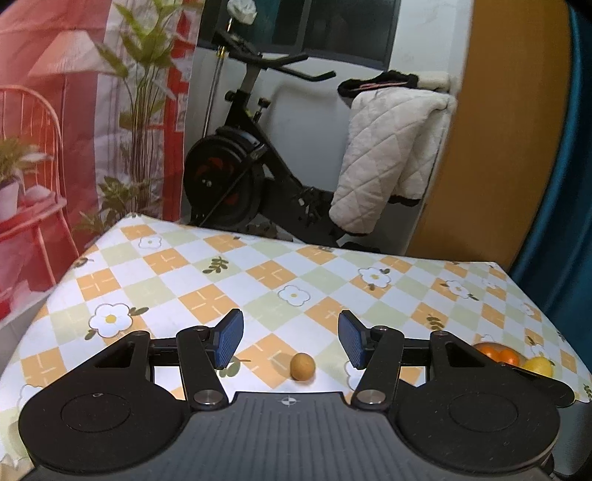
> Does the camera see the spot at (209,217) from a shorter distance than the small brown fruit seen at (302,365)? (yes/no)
No.
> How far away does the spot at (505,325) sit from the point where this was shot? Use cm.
37.2
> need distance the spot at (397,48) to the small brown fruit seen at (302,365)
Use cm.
130.3
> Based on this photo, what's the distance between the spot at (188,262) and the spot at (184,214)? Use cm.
109.7
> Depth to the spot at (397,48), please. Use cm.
92.0
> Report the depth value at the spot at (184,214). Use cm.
138.7
